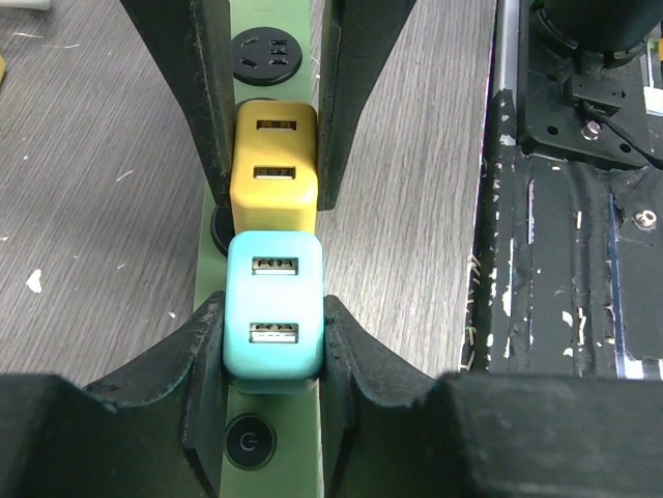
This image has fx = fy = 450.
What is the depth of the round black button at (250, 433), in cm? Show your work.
Physical size ≈ 1.7 cm
Opposite edges: (250, 414), (250, 469)
Apparent size = 469 - 414 = 55 px
Distance from the camera = focal length · physical size / apparent size = 450 · 1.7 / 55 = 13.9 cm
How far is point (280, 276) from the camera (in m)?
0.12
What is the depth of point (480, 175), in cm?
24.1
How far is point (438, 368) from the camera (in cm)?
19.4
